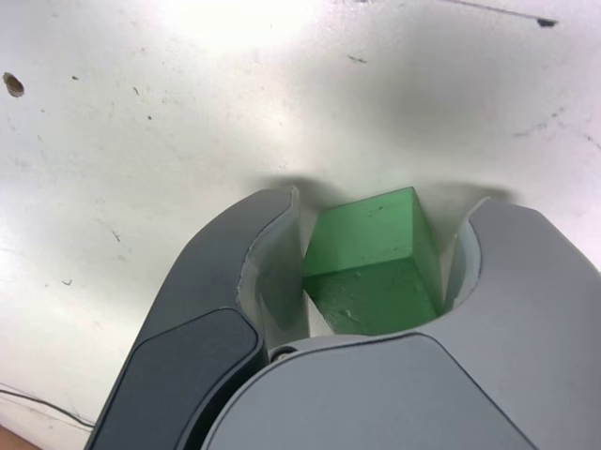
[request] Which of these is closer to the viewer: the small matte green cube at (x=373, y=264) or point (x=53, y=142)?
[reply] the small matte green cube at (x=373, y=264)
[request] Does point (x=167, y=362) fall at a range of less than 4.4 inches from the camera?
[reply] yes
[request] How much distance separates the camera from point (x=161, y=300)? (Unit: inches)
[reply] 3.2 inches
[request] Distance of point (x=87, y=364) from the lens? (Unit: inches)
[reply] 12.4 inches
